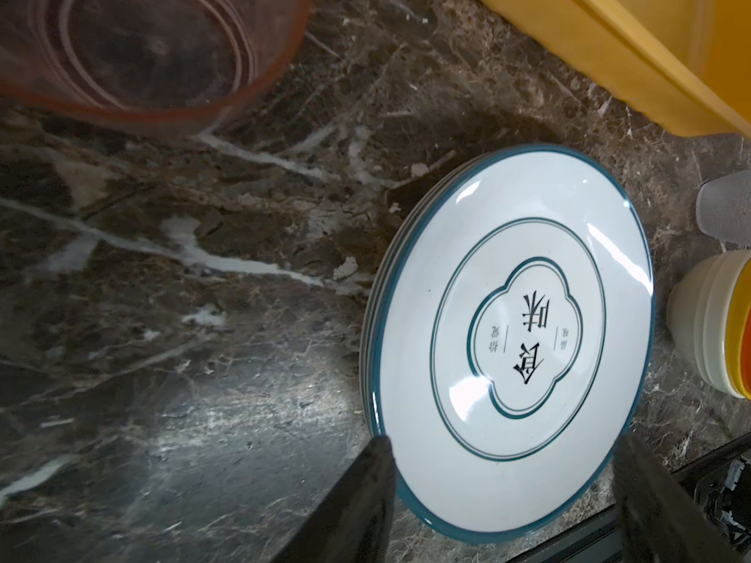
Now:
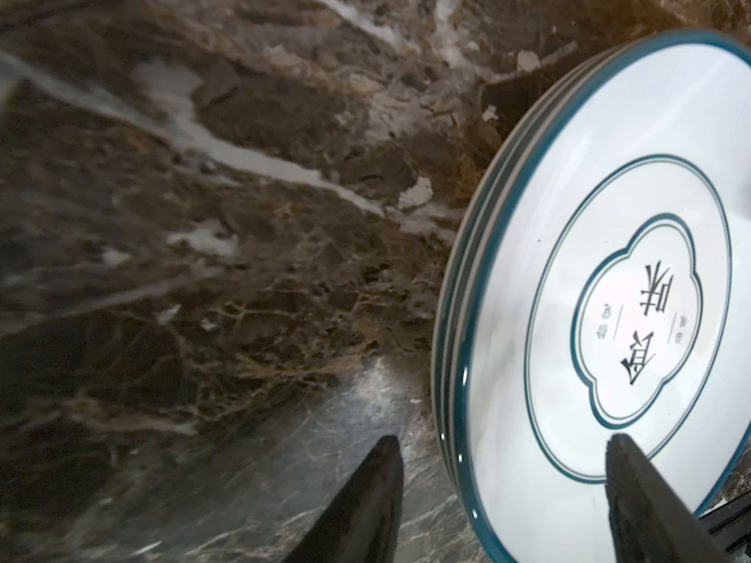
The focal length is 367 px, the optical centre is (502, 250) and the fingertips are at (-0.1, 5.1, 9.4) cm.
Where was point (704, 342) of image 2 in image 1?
[589, 346]
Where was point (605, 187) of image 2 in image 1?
[480, 246]
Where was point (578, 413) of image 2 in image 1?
[483, 410]
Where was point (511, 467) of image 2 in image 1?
[431, 455]
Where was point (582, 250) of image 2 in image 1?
[468, 292]
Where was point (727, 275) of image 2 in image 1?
[600, 293]
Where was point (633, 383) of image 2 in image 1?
[527, 382]
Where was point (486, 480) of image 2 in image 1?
[408, 468]
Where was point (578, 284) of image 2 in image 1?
[468, 316]
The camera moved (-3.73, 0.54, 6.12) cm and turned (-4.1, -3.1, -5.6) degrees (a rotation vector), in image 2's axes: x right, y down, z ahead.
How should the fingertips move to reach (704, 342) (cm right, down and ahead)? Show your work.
In image 1: (589, 346)
Lens distortion: small
With the camera's turn undone = (589, 346) rotated by (4.1, 3.1, 5.6) degrees = (600, 328)
Shift in x = 600 - 704 = -104 px
Pixels from centre = 600 - 502 = 98 px
Depth = (focal length * move right - pixels from centre * move ahead) / shift = (367 * (-3.73) - 98 * 6.12) / (-104) = (-1368.91 - 599.76) / (-104) = -1968.67 / (-104) = 18.9 cm
Right of the camera ≈ 10.5 cm
Down from the camera ≈ 4.5 cm
Offset = (right, down, depth) - fingertips = (10.5, 4.5, 18.9) - (-0.1, 5.1, 9.4) = (10.6, -0.6, 9.5) cm
Between the fingers? no
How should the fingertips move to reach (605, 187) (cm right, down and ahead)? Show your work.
In image 1: (480, 246)
Lens distortion: small
With the camera's turn undone = (480, 246) rotated by (4.1, 3.1, 5.6) degrees = (502, 219)
Shift in x = 502 - 605 = -103 px
Pixels from centre = 502 - 502 = 0 px
Depth = (focal length * move right - pixels from centre * move ahead) / shift = (367 * (-3.73) - 0 * 6.12) / (-103) = (-1368.91 - 0) / (-103) = -1368.91 / (-103) = 13.3 cm
Right of the camera ≈ 3.8 cm
Down from the camera ≈ -2.1 cm
Offset = (right, down, depth) - fingertips = (3.8, -2.1, 13.3) - (-0.1, 5.1, 9.4) = (3.9, -7.2, 3.9) cm
Between the fingers? no
